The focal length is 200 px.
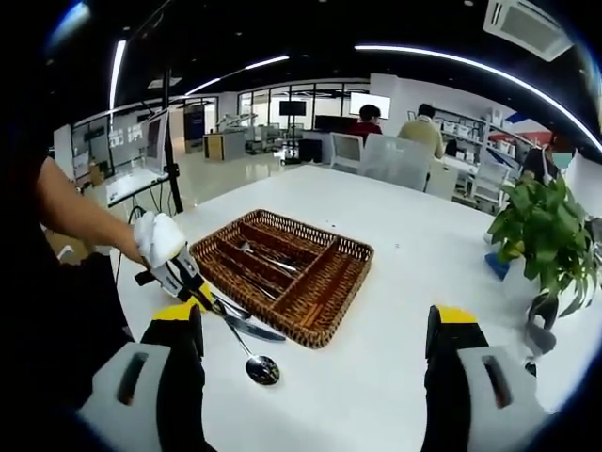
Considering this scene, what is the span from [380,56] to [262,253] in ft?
17.04

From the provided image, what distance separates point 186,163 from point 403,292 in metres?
6.21

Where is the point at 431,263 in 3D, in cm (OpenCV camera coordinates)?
(33.5, 12.0, 47.3)

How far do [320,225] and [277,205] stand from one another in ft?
0.68

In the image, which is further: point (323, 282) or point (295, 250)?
point (295, 250)

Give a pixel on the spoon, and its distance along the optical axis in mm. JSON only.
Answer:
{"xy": [261, 369], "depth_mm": 216}

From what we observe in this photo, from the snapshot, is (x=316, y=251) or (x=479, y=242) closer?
(x=316, y=251)

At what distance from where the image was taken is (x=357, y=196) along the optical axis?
0.89 m

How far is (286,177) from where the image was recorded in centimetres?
107.0

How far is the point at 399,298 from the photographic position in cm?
36.7

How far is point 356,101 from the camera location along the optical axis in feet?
8.76

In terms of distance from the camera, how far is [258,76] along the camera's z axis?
17.304 feet

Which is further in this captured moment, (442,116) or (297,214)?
(442,116)

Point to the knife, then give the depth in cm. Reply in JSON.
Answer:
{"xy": [252, 328], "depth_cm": 29.3}

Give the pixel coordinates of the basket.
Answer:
(331, 311)

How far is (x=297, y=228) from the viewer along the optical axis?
52.6 centimetres

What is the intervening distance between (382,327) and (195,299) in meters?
0.34

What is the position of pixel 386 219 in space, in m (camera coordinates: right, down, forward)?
(0.275, -0.001, 0.693)

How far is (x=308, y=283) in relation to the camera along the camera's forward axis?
0.38m

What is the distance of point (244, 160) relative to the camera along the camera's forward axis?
4.98 meters

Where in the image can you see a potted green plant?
(546,231)
